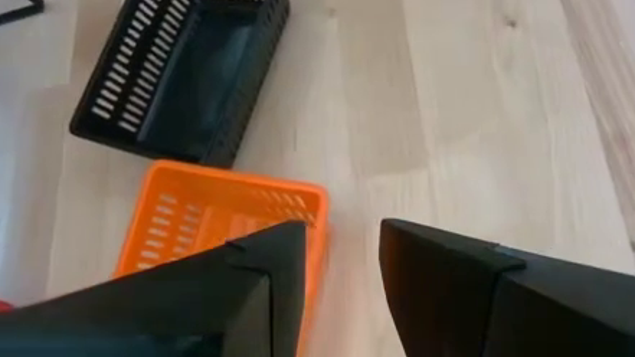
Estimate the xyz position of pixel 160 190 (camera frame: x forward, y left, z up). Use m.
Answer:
(0.290, 0.099, -0.008)

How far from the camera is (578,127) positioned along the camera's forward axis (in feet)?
0.930

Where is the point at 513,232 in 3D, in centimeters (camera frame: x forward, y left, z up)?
(27.2, -11.2, -3.1)

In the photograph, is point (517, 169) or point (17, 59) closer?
point (517, 169)

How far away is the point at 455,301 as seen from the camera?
0.074 metres

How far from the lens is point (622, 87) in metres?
0.285

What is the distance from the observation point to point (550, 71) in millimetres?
300

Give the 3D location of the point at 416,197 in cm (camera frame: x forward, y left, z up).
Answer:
(29.4, -6.1, -1.2)

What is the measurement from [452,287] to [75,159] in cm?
38.0

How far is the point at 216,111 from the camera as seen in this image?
355mm

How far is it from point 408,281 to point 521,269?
31mm

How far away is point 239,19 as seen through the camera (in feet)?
1.246

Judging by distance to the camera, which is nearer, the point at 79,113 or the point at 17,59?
the point at 79,113

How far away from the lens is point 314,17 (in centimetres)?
36.7

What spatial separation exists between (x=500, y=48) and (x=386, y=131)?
95 millimetres

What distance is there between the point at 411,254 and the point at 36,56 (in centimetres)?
47.9

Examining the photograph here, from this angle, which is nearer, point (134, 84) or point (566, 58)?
point (566, 58)

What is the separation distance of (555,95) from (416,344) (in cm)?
25.6

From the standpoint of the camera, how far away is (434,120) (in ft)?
1.014

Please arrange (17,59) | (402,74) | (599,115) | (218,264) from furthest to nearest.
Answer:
(17,59) > (402,74) > (599,115) > (218,264)

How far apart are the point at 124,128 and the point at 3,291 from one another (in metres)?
0.159

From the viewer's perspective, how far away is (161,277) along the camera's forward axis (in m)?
0.058

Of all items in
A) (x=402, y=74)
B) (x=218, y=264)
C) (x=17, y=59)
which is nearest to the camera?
(x=218, y=264)
